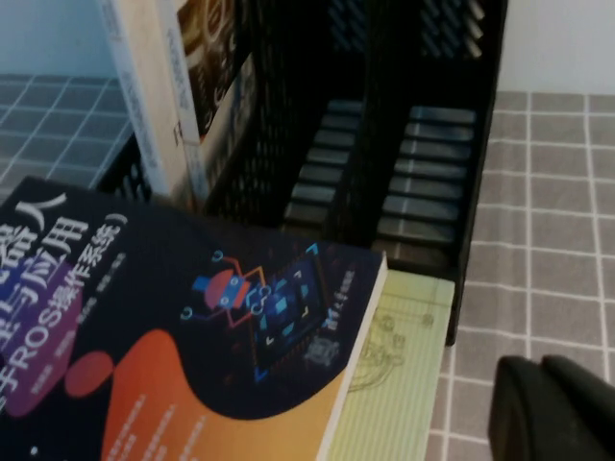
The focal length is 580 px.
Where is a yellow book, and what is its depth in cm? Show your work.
Pixel: (385, 420)
Edge pixels: (358, 364), (436, 379)
Span in the image = √((436 - 358)² + (379 - 364)²) = 79 px
Actual span ≈ 3.9 cm
Depth = focal length · actual span / span in the image = 580 · 3.9 / 79 = 28.6 cm
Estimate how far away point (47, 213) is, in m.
0.35
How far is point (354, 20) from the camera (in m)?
0.52
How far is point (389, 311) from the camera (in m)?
0.31
